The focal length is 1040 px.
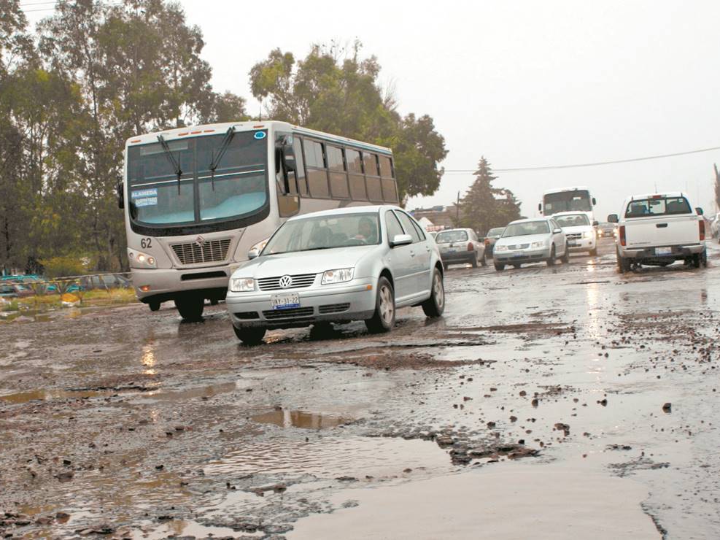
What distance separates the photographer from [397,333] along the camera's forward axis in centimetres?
1262

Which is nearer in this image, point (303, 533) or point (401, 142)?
point (303, 533)

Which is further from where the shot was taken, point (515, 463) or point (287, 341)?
point (287, 341)

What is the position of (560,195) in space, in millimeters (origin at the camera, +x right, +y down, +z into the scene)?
(10091, -3762, 51986)

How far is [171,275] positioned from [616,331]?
9502 millimetres

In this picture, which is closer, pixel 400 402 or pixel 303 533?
pixel 303 533

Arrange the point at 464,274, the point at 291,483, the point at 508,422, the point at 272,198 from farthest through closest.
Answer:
the point at 464,274 → the point at 272,198 → the point at 508,422 → the point at 291,483

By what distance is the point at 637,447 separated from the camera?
17.7 feet

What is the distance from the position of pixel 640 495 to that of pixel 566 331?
23.6ft

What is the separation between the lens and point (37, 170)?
2443 inches

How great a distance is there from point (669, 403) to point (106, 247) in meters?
59.5

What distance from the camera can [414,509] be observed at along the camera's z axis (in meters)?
4.41

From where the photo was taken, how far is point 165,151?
19.1 m

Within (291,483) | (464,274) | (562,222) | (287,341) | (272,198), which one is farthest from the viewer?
(562,222)

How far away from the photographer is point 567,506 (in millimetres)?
4351

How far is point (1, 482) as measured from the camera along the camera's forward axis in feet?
17.7

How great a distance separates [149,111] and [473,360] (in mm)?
49149

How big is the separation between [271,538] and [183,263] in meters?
14.8

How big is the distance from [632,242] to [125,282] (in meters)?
23.7

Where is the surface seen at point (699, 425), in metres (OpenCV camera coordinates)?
(1.94, 0.89, 5.89)

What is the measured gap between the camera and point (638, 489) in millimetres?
4565

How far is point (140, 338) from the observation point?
15326mm

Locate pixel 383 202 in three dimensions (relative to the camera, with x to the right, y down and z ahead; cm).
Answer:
(57, -166, 2551)
